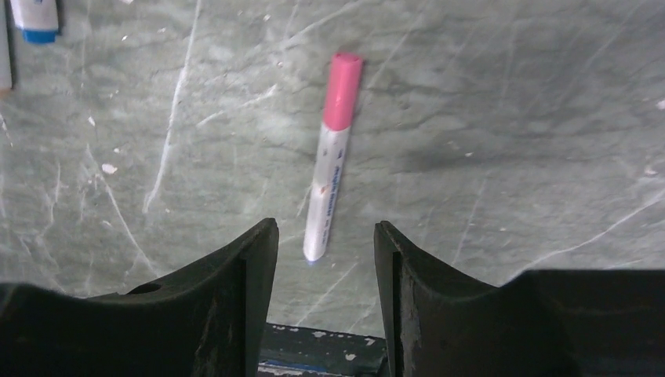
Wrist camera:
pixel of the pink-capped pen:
<332, 181>
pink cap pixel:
<343, 90>
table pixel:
<510, 117>
